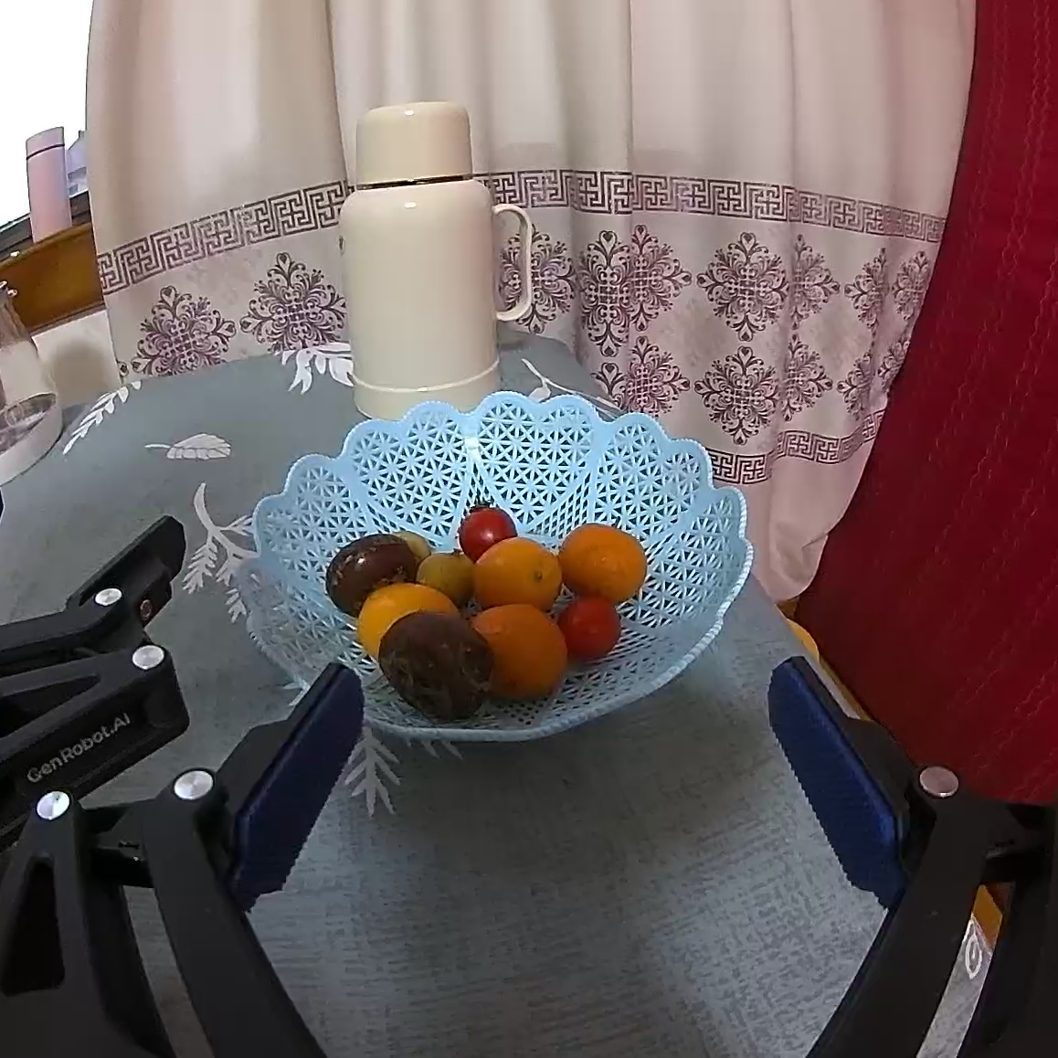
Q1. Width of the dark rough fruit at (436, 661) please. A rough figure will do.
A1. 40mm.

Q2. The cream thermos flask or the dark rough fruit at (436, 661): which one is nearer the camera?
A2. The dark rough fruit.

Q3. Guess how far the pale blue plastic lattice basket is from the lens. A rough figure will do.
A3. 315mm.

